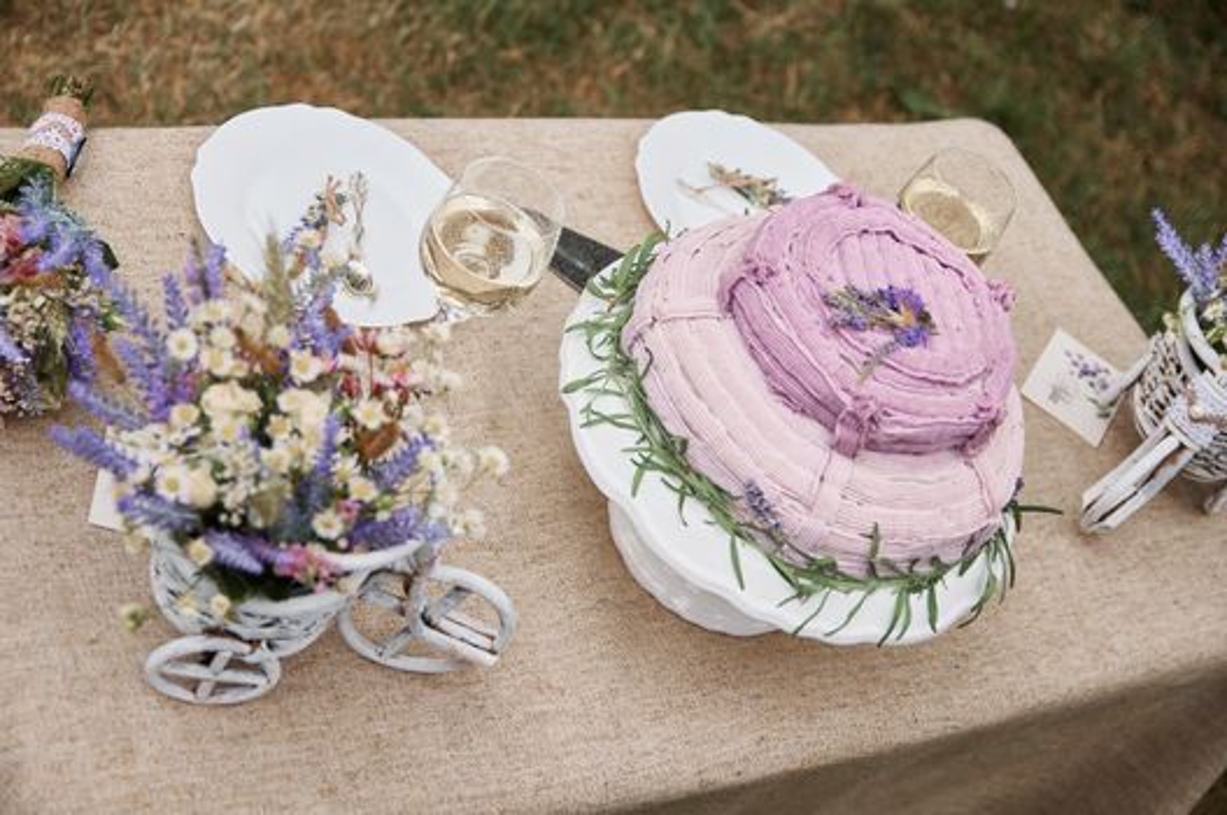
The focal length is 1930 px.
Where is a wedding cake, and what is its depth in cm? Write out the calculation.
Pixel: (837, 380)
Opposite edges: (674, 241), (999, 529)
Size in pixels = sqrt((999 - 674)^2 + (529 - 241)^2) = 434 px
Physical size ≈ 26.6 cm
Depth = focal length * physical size / size in pixels = 1930 * 26.6 / 434 = 118.3 cm
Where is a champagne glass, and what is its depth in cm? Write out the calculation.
Pixel: (492, 236)
Opposite edges: (450, 317), (527, 168)
Size in pixels = sqrt((527 - 450)^2 + (317 - 168)^2) = 168 px
Physical size ≈ 11.0 cm
Depth = focal length * physical size / size in pixels = 1930 * 11.0 / 168 = 126.4 cm
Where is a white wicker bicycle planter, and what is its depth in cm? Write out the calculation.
Pixel: (303, 618)
Opposite edges: (150, 655), (513, 608)
Size in pixels = sqrt((513 - 150)^2 + (655 - 608)^2) = 366 px
Physical size ≈ 20.7 cm
Depth = focal length * physical size / size in pixels = 1930 * 20.7 / 366 = 109.2 cm
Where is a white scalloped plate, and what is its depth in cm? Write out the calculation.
Pixel: (704, 550)
Opposite edges: (564, 401), (909, 643)
Size in pixels = sqrt((909 - 564)^2 + (643 - 401)^2) = 421 px
Physical size ≈ 25.4 cm
Depth = focal length * physical size / size in pixels = 1930 * 25.4 / 421 = 116.4 cm
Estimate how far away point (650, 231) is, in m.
1.47
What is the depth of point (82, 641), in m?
1.11
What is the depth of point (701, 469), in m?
1.16
